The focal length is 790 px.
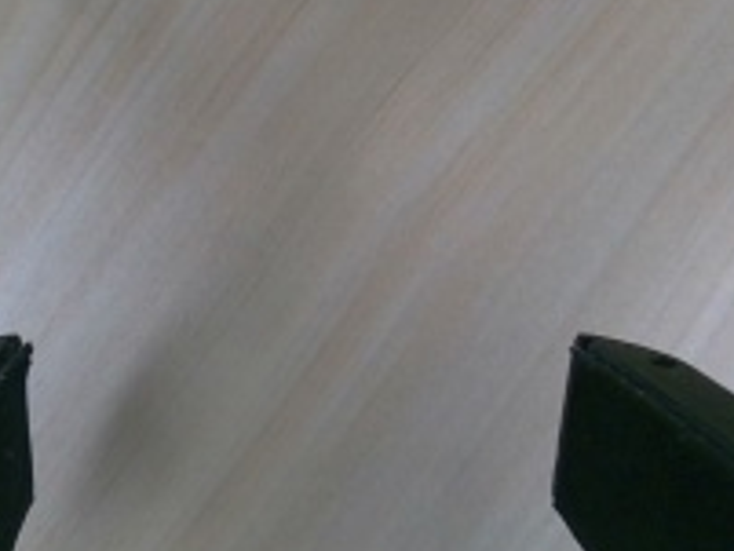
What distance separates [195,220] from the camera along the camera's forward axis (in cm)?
16.0

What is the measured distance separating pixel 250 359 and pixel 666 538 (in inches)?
3.67

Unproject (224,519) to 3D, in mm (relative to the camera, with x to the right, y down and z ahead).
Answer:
(-29, 50, 156)

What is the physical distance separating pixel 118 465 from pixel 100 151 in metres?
0.064

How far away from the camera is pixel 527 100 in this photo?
17.8cm

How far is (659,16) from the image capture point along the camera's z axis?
0.186 m

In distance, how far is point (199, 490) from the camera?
0.156m

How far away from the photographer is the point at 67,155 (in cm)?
15.4

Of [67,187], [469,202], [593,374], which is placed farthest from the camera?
[469,202]

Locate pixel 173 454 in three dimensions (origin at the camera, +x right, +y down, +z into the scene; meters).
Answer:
(-0.039, 0.036, 0.155)

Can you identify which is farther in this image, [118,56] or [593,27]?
[593,27]

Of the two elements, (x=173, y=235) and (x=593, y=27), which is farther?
(x=593, y=27)

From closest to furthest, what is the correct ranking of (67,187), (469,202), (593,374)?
(593,374) < (67,187) < (469,202)

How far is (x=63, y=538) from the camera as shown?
0.485 feet

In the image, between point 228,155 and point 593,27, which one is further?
point 593,27

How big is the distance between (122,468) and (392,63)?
0.100 meters

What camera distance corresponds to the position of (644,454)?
8.8 centimetres

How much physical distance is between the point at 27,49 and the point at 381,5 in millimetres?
73

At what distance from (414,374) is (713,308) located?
0.066 metres

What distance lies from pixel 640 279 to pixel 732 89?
45 mm

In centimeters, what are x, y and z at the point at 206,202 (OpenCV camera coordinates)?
(-3.3, -1.5, 16.0)

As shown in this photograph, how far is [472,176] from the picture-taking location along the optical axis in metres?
0.174

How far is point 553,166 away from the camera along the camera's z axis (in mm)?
179
